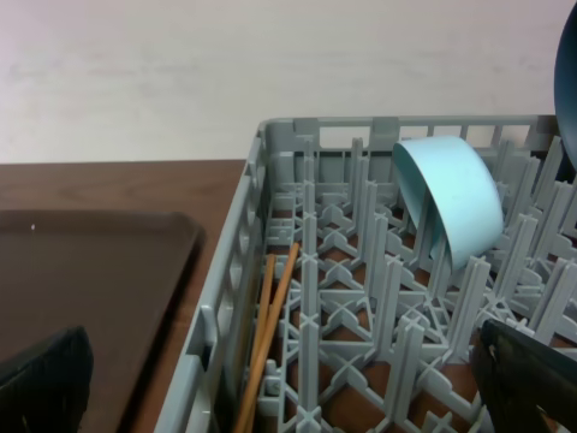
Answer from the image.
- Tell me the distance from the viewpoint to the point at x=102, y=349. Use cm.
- 29.8 cm.
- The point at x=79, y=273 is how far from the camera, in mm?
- 379 mm.
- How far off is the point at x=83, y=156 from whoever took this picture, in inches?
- 24.4 in.
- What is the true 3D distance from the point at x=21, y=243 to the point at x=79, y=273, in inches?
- 4.3 in.
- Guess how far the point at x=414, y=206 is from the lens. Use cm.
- 39.0 cm.
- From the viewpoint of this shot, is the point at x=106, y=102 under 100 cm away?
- Yes.
